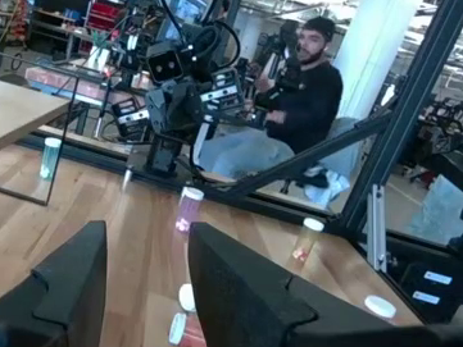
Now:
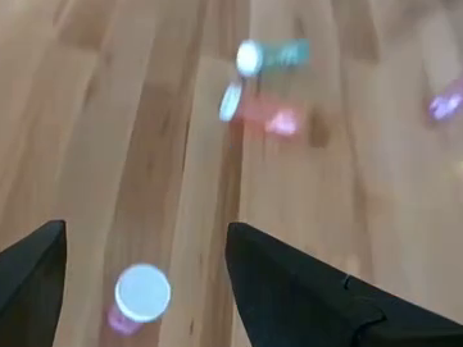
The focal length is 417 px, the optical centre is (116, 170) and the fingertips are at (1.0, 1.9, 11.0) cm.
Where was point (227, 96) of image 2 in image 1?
[174, 324]
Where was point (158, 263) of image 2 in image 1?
out of view
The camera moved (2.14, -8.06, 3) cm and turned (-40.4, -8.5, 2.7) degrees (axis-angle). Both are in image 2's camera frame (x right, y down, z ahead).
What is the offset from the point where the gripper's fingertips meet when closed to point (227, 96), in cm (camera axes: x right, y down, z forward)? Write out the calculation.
In image 1: (174, 324)
Lens distortion: small
With the camera's turn undone = (174, 324) rotated by (40.4, 8.5, -2.7) degrees = (242, 12)
Parallax in y = 12 - 96 = -84 px
Pixels from centre = 12 - 170 = -158 px
Depth = (focal length × move down - pixels from centre × move ahead) / parallax = (417 × (-8.06) - (-158) × 3) / (-84) = (-3361.02 - (-474)) / (-84) = -2887.02 / (-84) = 34.4 cm
Right of the camera = (x - centre x) × depth / focal length = (227 - 116) × 34.4 / 417 = 9.2 cm
Down from the camera = (y - centre y) × depth / focal length = (96 - 170) × 34.4 / 417 = -6.1 cm
Offset = (right, down, depth) - fingertips = (9.2, -6.1, 34.4) - (1.0, 1.9, 11.0) = (8.2, -8.0, 23.4) cm
Between the fingers? no
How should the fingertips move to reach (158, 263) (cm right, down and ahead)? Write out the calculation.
In image 1: out of view, so can't triangulate
Depth ≈ 27.4 cm
Right of the camera = (x - centre x) × depth / focal length = (158 - 116) × 27.4 / 417 = 2.8 cm
Down from the camera = (y - centre y) × depth / focal length = (263 - 170) × 27.4 / 417 = 6.1 cm
Offset = (right, down, depth) - fingertips = (2.8, 6.1, 27.4) - (1.0, 1.9, 11.0) = (1.8, 4.2, 16.4) cm
Between the fingers? no
